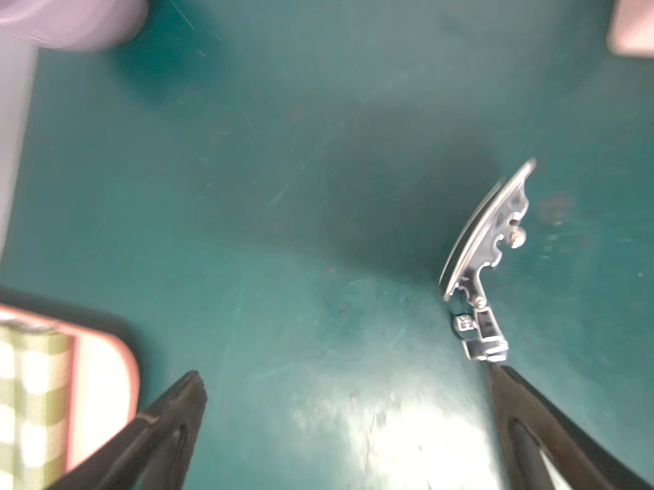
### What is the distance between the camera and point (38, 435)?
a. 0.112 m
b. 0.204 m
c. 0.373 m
b

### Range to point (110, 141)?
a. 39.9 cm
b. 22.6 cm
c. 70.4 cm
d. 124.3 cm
b

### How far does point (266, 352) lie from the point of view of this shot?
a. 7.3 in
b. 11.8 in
a

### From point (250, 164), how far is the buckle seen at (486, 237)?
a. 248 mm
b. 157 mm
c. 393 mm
b

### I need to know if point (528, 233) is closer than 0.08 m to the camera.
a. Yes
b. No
b

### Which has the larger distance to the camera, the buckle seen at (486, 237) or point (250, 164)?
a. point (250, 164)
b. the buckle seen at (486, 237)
a

